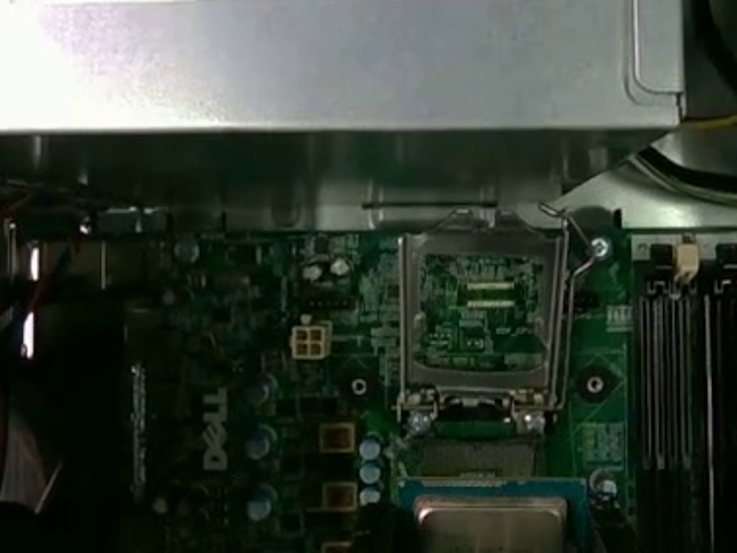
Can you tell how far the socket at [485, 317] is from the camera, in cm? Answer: It's 24.7 cm away.
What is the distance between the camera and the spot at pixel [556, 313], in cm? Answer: It's roughly 24.4 cm from the lens.
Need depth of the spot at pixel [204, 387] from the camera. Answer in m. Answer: Close to 0.258 m.
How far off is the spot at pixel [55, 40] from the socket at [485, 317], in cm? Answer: roughly 16.5 cm
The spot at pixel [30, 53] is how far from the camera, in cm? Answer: The spot at pixel [30, 53] sits about 11.3 cm away.
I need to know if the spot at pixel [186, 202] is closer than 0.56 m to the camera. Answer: Yes
